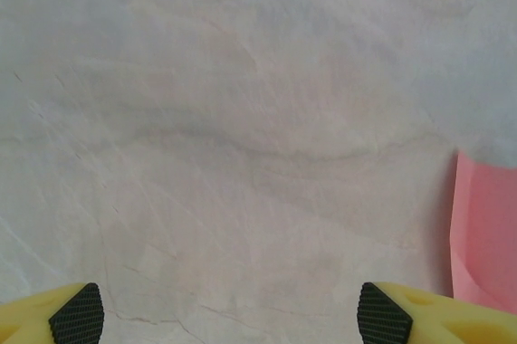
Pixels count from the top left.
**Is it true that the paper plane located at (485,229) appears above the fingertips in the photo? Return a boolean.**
true

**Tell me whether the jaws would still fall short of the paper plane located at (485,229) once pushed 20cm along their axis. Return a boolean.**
false

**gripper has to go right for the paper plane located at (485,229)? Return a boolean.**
true

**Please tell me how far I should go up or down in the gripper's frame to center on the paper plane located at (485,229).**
9.7cm down

